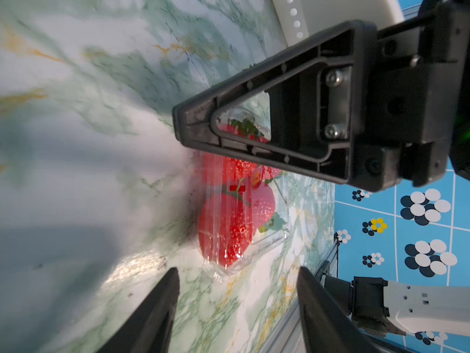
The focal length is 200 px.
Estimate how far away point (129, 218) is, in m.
0.10
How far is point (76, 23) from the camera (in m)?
0.08
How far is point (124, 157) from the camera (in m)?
0.10
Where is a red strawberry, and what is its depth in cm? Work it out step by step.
Position in the image: (226, 229)
Endpoints: (199, 218), (250, 242)
Size in the image = sqrt((250 - 199)^2 + (242 - 218)^2) = 56 px
Physical size: about 3.8 cm
Depth = focal length * physical size / size in the image = 200 * 3.8 / 56 = 13.6 cm
